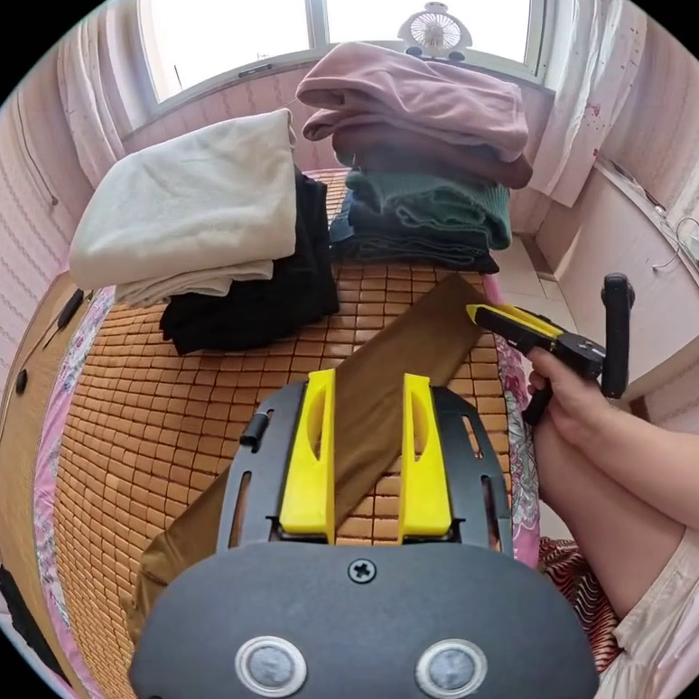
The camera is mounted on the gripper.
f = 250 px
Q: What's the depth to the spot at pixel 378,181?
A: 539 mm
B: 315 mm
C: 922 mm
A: B
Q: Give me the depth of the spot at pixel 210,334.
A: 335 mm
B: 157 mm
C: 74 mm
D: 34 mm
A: A
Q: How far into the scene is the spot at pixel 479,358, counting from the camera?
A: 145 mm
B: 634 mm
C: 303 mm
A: C
